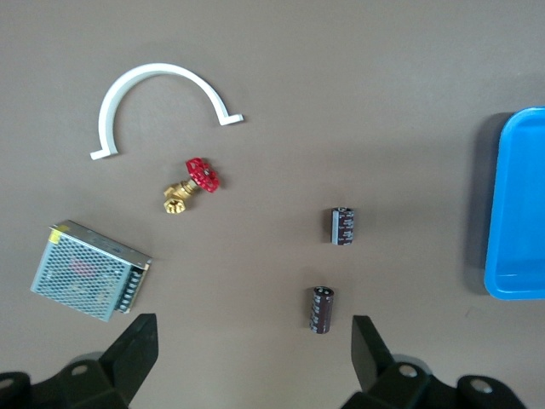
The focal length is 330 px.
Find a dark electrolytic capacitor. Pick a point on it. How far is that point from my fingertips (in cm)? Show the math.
Where the fingertips would meet: at (254, 333), depth: about 16.4 cm
Dark electrolytic capacitor: at (322, 296), depth: about 46.6 cm
Forward = object depth - fingertip depth = 46.6 - 16.4 = 30.2 cm
Right of the fingertips: about 7.7 cm
Down from the fingertips: about 6.2 cm
Total distance = sqrt(forward^2 + right^2 + down^2) = sqrt(30.2^2 + 7.7^2 + 6.2^2) = 31.8 cm
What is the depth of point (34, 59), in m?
0.41
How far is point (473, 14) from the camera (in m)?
0.41
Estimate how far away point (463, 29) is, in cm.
41.5
